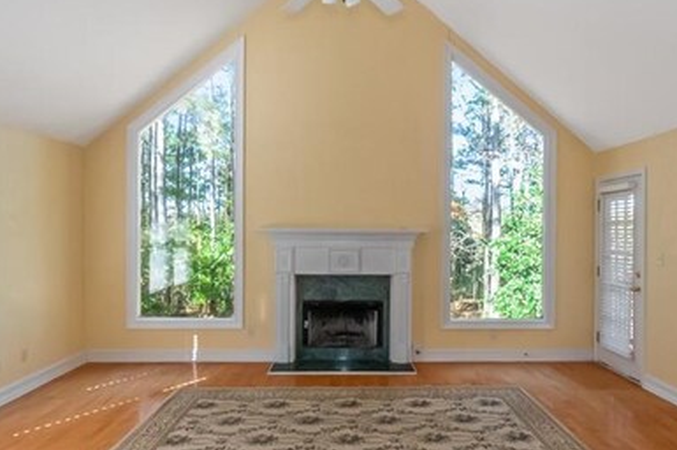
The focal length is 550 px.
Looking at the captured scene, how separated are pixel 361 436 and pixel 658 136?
356 centimetres

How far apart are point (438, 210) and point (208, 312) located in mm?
2647

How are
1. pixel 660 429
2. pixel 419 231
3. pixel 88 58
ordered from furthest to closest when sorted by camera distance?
pixel 419 231 → pixel 88 58 → pixel 660 429

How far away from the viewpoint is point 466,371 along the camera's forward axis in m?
5.32

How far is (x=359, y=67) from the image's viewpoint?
19.1 ft

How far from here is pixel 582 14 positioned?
3.97m

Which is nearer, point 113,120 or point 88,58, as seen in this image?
point 88,58

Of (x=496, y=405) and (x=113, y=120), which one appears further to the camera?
(x=113, y=120)

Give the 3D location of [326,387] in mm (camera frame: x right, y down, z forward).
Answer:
(-103, 1425, 4789)

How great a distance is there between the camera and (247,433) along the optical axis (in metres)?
3.72

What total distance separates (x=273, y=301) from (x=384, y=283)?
3.81 feet

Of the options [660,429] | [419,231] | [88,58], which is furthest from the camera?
[419,231]

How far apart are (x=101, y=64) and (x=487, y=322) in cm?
437

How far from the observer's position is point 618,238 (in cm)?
530

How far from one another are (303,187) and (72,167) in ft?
7.55

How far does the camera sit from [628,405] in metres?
4.27

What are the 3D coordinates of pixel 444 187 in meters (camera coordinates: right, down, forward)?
(1.12, -0.40, 5.79)

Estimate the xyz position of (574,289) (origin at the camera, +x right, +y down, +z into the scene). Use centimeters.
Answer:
(251, 69, 575)

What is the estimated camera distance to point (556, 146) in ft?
19.0

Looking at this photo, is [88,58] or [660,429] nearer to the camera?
[660,429]

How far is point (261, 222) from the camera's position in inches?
228

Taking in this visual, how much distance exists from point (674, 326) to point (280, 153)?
13.0ft

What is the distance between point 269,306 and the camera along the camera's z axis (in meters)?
5.73
